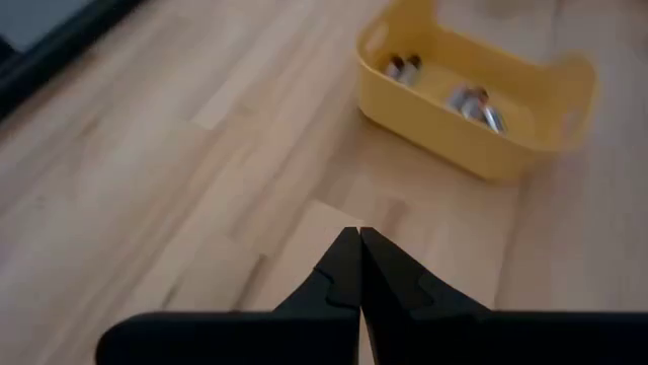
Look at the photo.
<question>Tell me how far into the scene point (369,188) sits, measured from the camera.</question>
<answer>240 millimeters</answer>
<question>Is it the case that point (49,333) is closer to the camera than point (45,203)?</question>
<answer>yes</answer>
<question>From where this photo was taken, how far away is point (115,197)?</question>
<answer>231 millimeters</answer>
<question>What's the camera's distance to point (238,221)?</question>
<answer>226 millimeters</answer>
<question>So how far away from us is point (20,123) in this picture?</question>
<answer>258 millimeters</answer>
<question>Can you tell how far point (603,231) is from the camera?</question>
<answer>229 millimeters</answer>
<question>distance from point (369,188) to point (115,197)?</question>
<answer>181 millimeters</answer>
